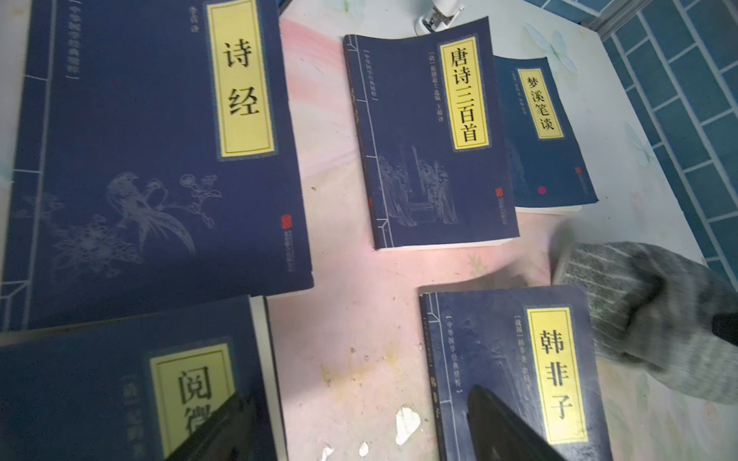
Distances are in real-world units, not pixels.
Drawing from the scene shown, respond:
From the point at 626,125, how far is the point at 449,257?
0.482 meters

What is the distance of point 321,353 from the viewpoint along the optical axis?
0.512 feet

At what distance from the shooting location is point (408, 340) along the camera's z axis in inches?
7.12

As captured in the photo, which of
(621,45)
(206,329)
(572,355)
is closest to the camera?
(206,329)

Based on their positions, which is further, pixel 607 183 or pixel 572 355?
pixel 607 183

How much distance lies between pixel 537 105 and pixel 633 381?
0.293 meters

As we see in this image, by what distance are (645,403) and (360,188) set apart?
0.360m

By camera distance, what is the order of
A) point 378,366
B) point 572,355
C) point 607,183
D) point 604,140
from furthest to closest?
point 604,140 > point 607,183 > point 572,355 > point 378,366

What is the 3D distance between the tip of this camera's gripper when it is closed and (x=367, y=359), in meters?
0.073

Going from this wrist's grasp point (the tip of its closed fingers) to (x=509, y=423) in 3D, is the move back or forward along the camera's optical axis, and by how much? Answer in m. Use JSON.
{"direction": "back", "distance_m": 0.024}

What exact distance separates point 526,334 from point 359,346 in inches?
4.90

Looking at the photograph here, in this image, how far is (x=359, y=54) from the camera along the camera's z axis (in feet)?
0.719

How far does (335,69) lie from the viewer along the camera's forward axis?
8.50 inches

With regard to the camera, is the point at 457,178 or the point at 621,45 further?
the point at 621,45

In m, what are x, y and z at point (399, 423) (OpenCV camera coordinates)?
(0.025, 0.105, 0.164)

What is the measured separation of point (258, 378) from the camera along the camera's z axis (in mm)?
93

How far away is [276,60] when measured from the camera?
0.492 ft

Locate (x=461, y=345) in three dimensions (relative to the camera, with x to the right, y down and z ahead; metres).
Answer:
(0.072, 0.067, 0.185)

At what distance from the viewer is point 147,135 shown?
0.138 m

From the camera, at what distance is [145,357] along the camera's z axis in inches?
3.70

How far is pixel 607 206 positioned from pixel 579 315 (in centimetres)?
23.6

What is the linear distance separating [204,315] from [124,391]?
39 millimetres

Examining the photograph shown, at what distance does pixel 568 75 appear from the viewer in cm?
39.2

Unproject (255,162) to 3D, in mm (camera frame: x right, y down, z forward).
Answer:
(-60, -44, 147)

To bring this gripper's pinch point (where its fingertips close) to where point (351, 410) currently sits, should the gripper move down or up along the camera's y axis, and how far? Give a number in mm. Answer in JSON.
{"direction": "down", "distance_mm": 41}

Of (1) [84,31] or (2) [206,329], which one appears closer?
(2) [206,329]

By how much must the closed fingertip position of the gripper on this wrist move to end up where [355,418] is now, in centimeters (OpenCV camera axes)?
(-0.3, 4.6, 5.9)
